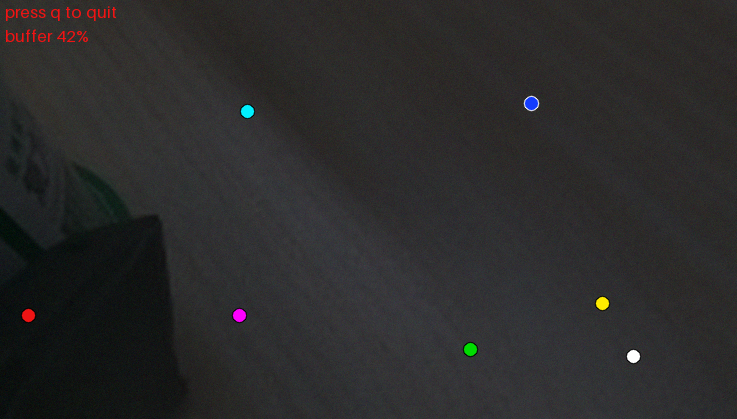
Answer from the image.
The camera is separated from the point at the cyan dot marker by 0.122 m.
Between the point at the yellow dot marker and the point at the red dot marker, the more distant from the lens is the point at the yellow dot marker.
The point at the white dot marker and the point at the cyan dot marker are 0.064 m apart.
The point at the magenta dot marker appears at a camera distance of 0.108 m.
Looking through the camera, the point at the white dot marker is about 0.101 m away.
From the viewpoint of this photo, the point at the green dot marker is 0.103 m away.
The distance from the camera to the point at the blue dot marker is 0.120 m.
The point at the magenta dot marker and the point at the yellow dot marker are 0.047 m apart.
